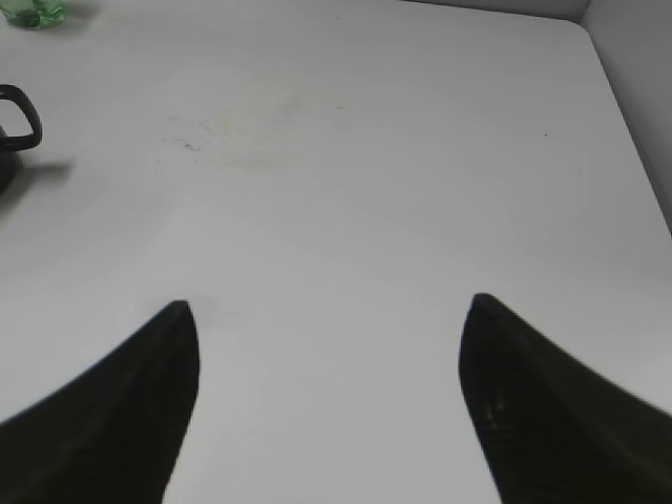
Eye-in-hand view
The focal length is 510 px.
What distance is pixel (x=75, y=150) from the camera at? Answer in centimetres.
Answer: 42.6
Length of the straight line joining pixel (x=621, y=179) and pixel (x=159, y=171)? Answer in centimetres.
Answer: 39.4
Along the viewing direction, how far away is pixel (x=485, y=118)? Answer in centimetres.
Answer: 49.3
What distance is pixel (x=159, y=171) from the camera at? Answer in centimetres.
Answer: 41.9
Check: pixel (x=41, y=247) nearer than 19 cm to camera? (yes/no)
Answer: no
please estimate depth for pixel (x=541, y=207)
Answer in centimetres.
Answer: 42.7
